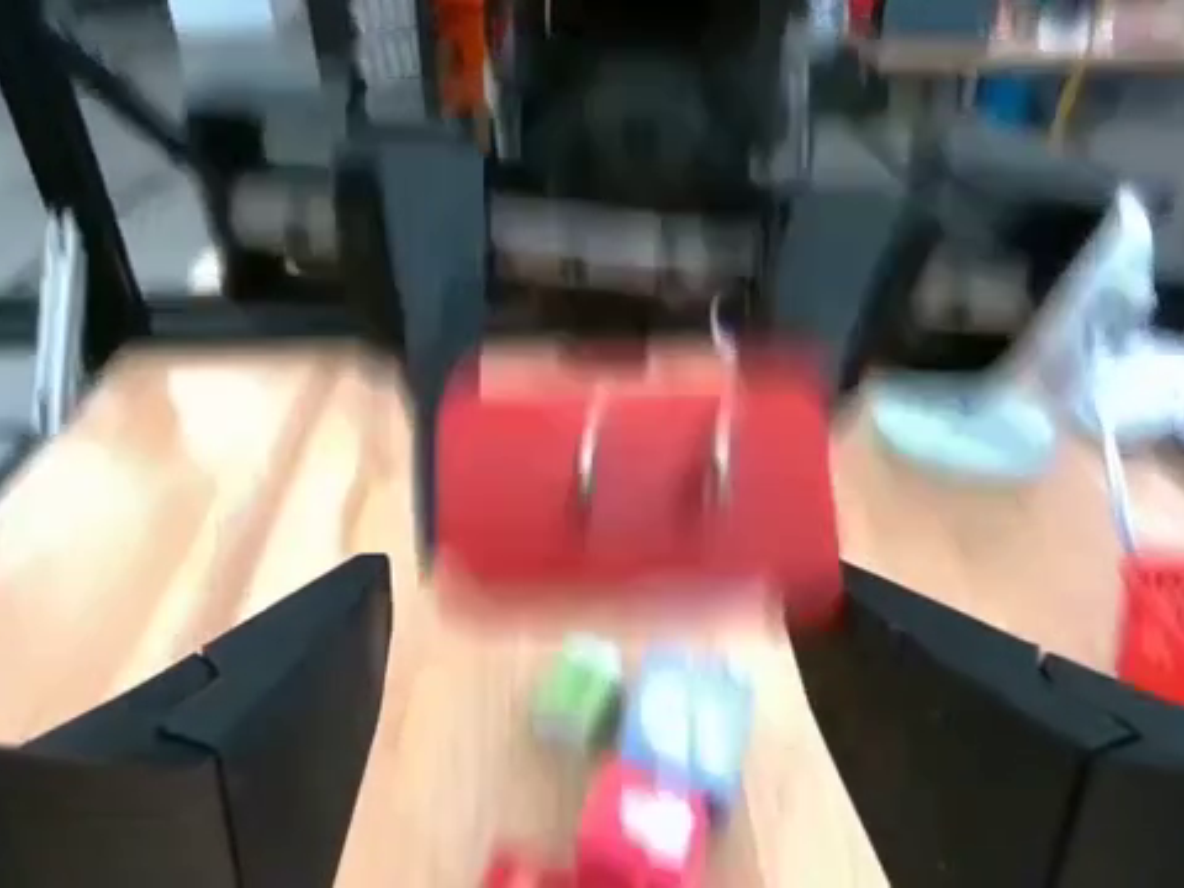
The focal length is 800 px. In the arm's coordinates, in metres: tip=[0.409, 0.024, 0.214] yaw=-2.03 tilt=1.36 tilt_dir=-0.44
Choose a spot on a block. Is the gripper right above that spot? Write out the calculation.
Block: at (642, 822)
Going straight down, the gripper lands: below the image
Offset right in the image ≈ 0.024 m
Offset up in the image ≈ 0.067 m
Image right, in the arm's axes = (cos(yaw), sin(yaw)) = (cos(-2.03), sin(-2.03)) = (-0.443, -0.896)
Image up, in the arm's axes = (-sin(yaw), cos(yaw)) = (0.896, -0.443)
Move = offset right · image right + offset up · image up = 0.024 · (-0.443, -0.896) + 0.067 · (0.896, -0.443) = (0.049, -0.051) m
Target = tip + move = (0.409, 0.024) + (0.049, -0.051) = (0.458, -0.027) m
Distance to move = √(0.049² + (-0.051)²) = 0.071 m
Lined up (within 0.02 m)? 0.071 ≥ 0.02, so no
